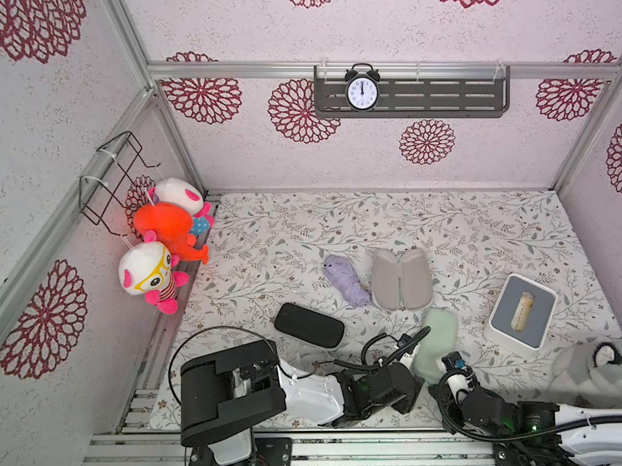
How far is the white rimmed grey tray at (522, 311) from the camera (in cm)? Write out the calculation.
Endpoints: (495, 300), (549, 322)
Real size ≈ 13.7 cm
Size in pixels = √((549 - 495)² + (322 - 300)²) = 58 px
Focal length ≈ 380 px
Distance from the camera = focal length × real size / size in pixels = 380 × 13.7 / 58 = 89.8 cm
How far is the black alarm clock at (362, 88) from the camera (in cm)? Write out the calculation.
Endpoints: (362, 64), (362, 112)
Real size ≈ 12.4 cm
Size in pixels = 112 - 64 = 48 px
Distance from the camera = focal length × real size / size in pixels = 380 × 12.4 / 48 = 98.2 cm
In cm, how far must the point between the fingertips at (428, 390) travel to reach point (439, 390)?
5.7
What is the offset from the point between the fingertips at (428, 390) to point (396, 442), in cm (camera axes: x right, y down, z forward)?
-7.4, 8.8, -4.5
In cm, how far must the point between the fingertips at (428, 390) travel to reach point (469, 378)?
14.2
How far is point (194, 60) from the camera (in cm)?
94.2
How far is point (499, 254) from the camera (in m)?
1.088
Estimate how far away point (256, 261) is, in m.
1.072
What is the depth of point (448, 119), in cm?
109.5
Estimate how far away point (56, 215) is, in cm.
68.1
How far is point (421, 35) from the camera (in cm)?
90.2
